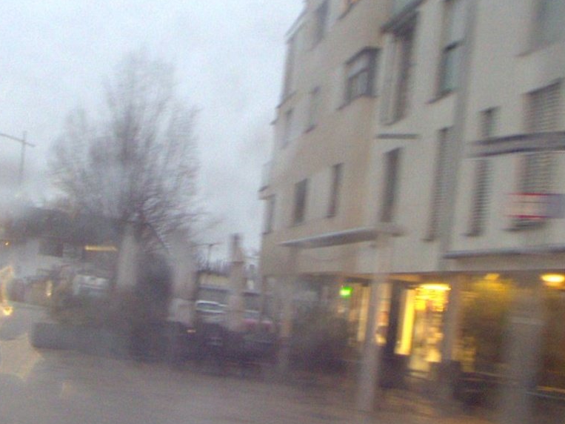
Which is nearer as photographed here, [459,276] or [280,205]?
[459,276]

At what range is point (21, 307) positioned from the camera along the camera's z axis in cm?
3476

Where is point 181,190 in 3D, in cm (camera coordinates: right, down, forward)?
(-316, -63, 2261)

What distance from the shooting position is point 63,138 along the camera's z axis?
21.6m

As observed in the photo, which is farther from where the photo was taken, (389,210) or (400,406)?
(389,210)

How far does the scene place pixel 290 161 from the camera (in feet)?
92.9

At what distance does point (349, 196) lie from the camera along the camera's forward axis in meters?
21.3

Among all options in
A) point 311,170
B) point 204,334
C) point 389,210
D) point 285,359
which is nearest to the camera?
point 204,334

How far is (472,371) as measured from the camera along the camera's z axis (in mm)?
16298

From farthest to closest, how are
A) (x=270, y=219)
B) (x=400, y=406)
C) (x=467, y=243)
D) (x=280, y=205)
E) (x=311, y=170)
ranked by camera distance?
(x=270, y=219), (x=280, y=205), (x=311, y=170), (x=467, y=243), (x=400, y=406)

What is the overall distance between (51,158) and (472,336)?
40.8 ft

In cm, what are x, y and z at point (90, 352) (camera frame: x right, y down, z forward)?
(-439, 306, 1619)

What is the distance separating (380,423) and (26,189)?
28.9 m

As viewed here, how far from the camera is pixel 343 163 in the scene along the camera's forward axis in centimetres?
2221

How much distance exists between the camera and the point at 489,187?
14.9 metres

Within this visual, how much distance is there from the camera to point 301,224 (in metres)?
26.1

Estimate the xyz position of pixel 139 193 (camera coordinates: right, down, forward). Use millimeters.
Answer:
(-4311, -538, 21838)

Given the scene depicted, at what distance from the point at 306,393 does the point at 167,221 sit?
8.83 metres

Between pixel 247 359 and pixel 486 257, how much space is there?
196 inches

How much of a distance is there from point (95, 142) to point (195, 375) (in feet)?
33.2

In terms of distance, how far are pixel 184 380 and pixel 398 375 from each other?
12.5 ft

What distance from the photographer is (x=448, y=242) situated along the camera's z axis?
637 inches

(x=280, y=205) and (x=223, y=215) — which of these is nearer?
(x=223, y=215)
